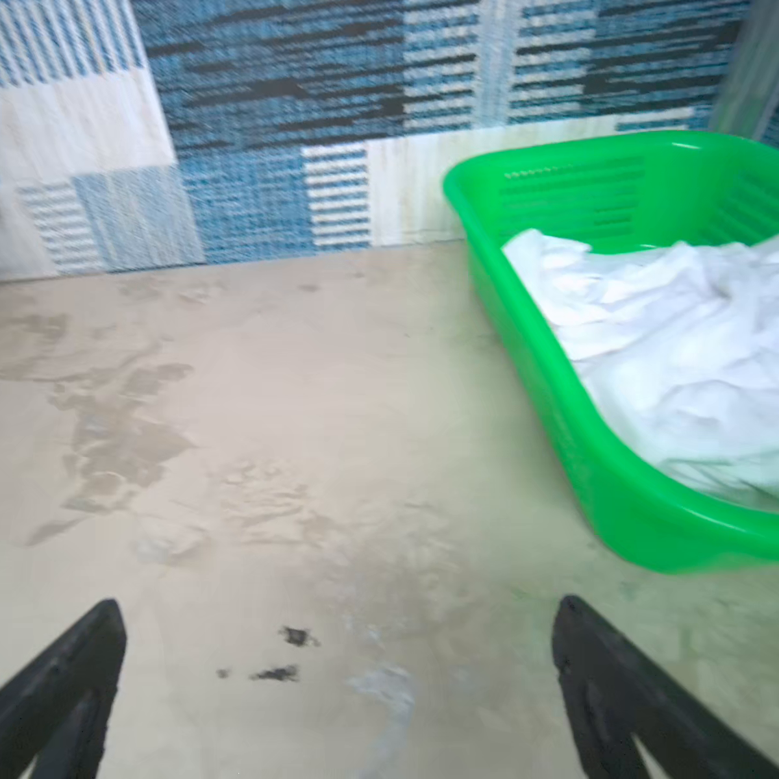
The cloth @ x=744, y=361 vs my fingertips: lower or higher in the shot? higher
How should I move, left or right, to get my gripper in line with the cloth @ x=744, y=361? right
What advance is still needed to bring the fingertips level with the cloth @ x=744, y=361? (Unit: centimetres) approximately 18.1 centimetres
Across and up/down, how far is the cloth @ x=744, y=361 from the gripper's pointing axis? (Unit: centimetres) right: 25.4 centimetres; down: 2.0 centimetres
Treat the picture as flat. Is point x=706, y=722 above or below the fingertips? below
